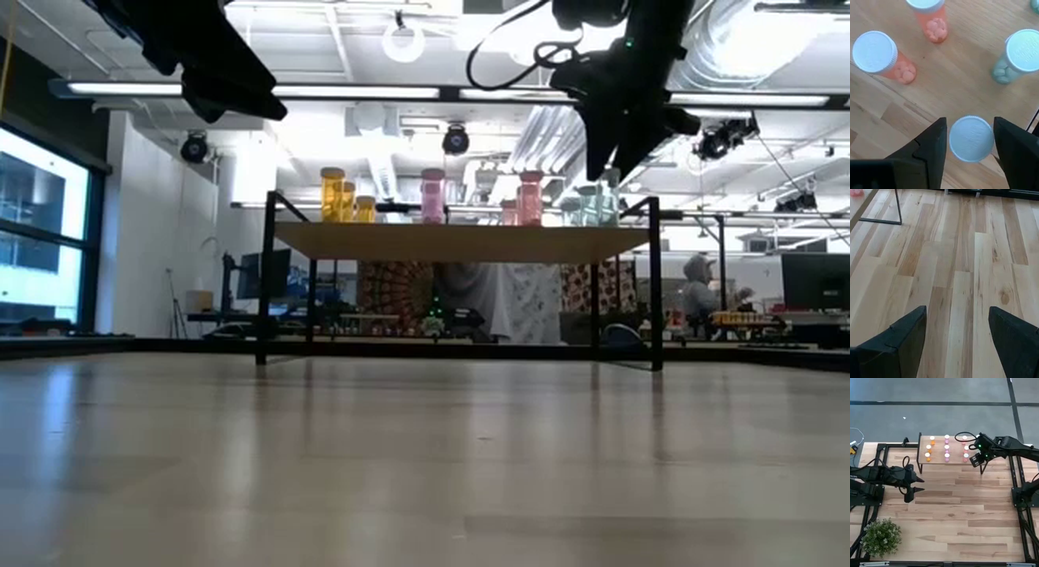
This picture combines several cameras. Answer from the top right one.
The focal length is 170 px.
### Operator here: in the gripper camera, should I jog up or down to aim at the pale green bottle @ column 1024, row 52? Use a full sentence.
For pointing at the pale green bottle @ column 1024, row 52, the required shift in the wrist image is up.

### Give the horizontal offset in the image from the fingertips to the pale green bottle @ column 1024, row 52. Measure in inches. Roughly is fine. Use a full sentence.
The arm's lateral step to align the jaws with the pale green bottle @ column 1024, row 52 is 1 inch right.

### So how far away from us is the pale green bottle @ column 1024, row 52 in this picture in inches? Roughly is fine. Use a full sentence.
Along the camera's viewing axis, the pale green bottle @ column 1024, row 52 is 4 inches out.

